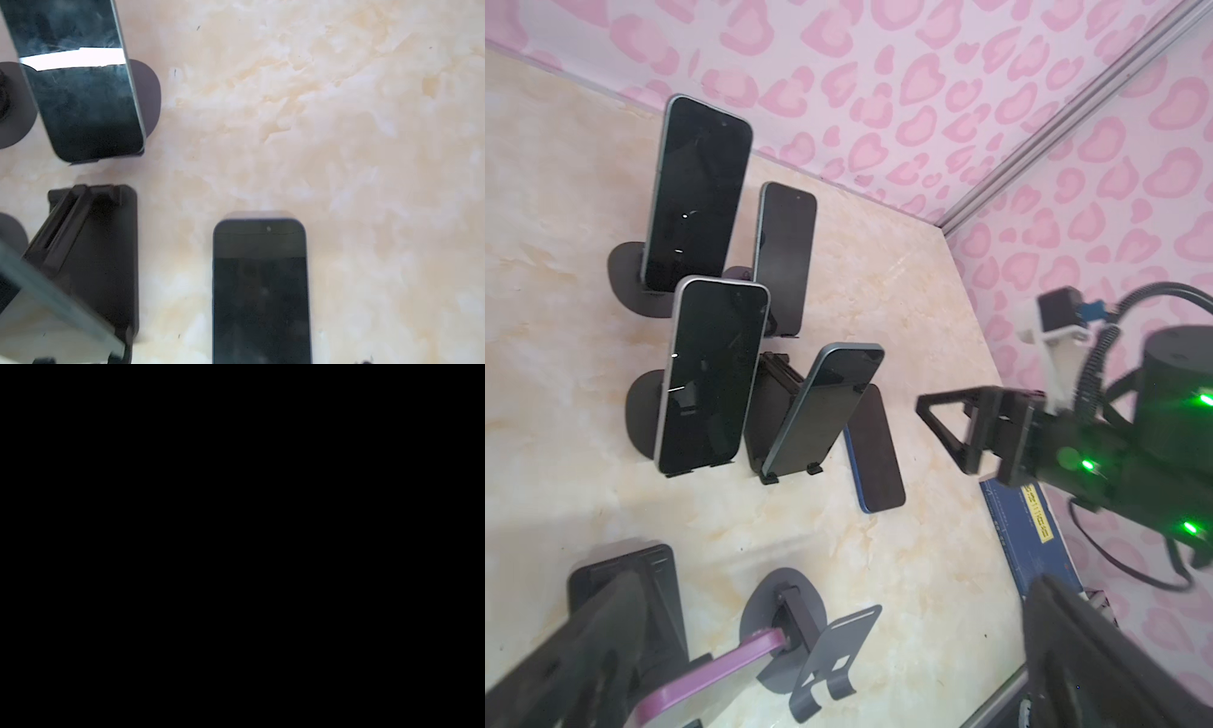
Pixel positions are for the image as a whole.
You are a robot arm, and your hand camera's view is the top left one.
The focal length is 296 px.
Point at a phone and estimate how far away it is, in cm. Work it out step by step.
Pixel: (260, 335)
Opposite edges: (212, 332), (310, 332)
Size in the image = 310 - 212 = 98 px
Physical size ≈ 7.0 cm
Distance = focal length · physical size / size in the image = 296 · 7.0 / 98 = 21.1 cm
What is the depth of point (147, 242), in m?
0.240
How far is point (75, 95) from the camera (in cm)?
20.9
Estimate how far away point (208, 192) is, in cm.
24.5
